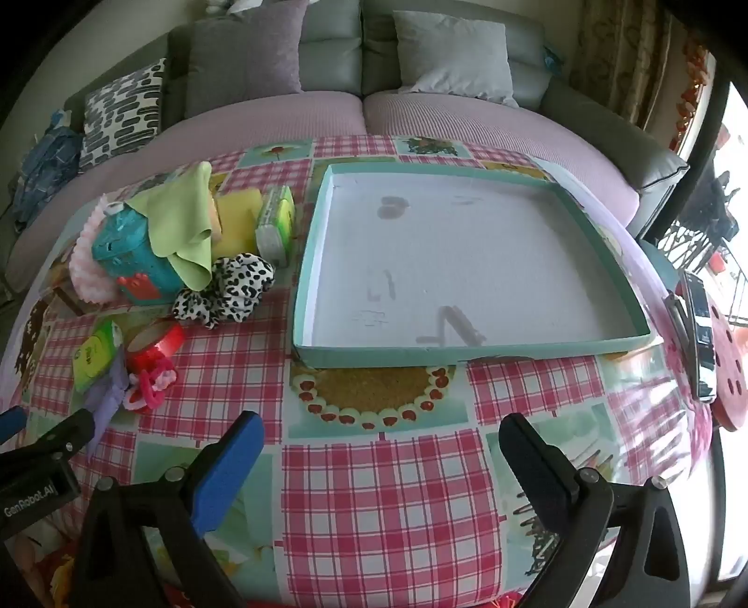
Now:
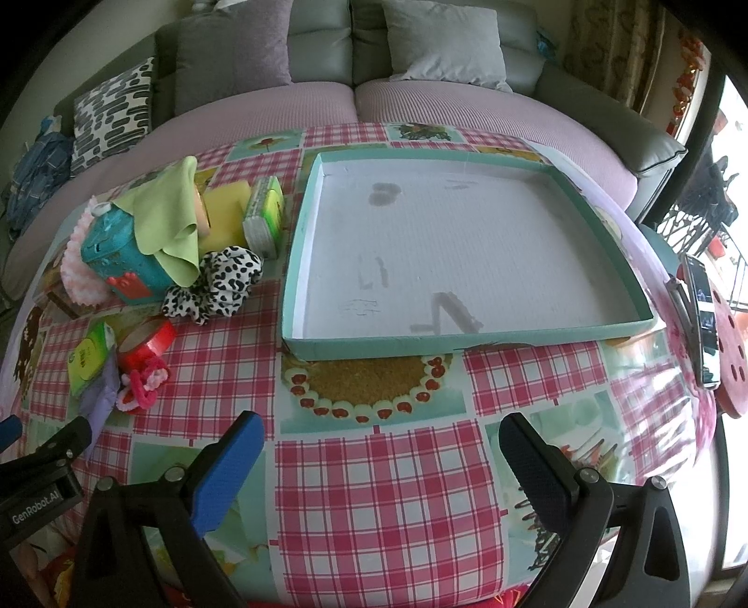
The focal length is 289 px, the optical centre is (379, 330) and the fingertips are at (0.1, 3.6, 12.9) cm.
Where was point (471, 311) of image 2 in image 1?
[475, 325]
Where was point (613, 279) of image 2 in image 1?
[612, 296]
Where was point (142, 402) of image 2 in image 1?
[150, 402]
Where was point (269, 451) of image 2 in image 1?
[275, 454]
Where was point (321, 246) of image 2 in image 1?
[330, 256]
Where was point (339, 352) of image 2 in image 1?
[347, 361]
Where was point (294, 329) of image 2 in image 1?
[304, 337]
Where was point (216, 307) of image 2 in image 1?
[228, 312]
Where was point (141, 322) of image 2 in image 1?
[150, 323]
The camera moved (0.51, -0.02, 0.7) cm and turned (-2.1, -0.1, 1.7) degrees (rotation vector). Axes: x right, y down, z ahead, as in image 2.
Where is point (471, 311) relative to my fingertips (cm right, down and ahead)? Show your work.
Same point in image 1: (475, 325)
Lens distortion: small
Corrected for the turn = (475, 325) rotated by (2.1, 0.1, -1.7) degrees = (475, 312)
Shift in x = 475 − 471 = 4 px, too small to triangulate
Estimated depth ≈ 19.9 cm
Right of the camera ≈ 6.6 cm
Down from the camera ≈ -1.4 cm
From the fingertips = (right, down, depth) − fingertips = (6.6, -1.4, 19.9) − (0.1, 3.6, 12.9) = (6.5, -5.0, 7.0) cm
Between the fingers? no
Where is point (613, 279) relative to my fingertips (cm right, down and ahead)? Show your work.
Same point in image 1: (612, 296)
Lens distortion: too large to triangulate
Estimated depth ≈ 21.0 cm
Right of the camera ≈ 23.0 cm
Down from the camera ≈ -5.0 cm
From the fingertips = (right, down, depth) − fingertips = (23.0, -5.0, 21.0) − (0.1, 3.6, 12.9) = (22.9, -8.6, 8.1) cm
Between the fingers? no
